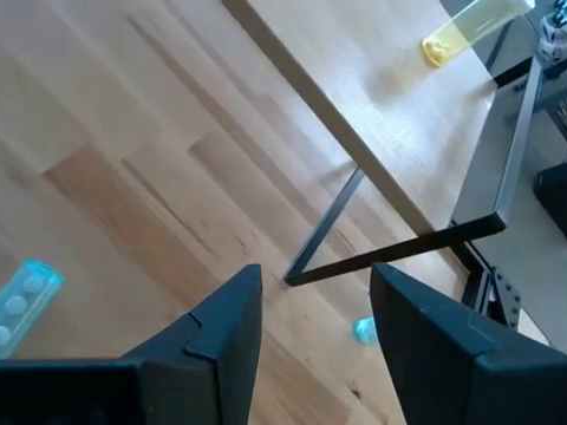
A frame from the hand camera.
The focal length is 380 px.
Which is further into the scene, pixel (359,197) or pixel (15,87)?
Pixel (359,197)

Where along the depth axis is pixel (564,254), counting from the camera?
Around 2.812 m

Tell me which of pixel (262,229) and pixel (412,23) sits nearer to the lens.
Pixel (412,23)

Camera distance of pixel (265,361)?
Around 0.285 m

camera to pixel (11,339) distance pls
Around 0.199 m

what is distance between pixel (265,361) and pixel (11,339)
Around 0.161 m

